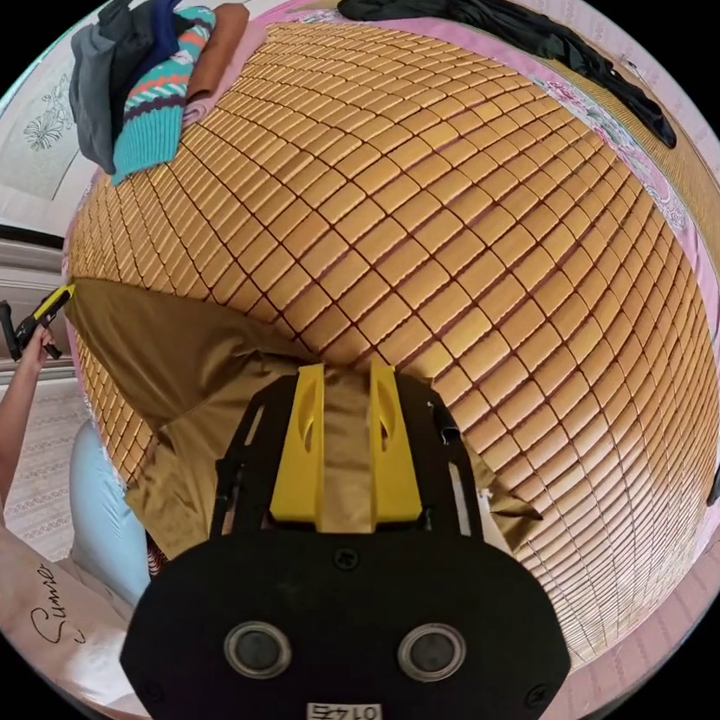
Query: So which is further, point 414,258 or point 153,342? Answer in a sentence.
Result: The more distant is point 153,342.
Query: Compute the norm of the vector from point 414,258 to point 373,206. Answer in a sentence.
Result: I get 0.065 metres.
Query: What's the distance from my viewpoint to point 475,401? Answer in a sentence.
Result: Point 475,401 sits about 0.201 metres away.
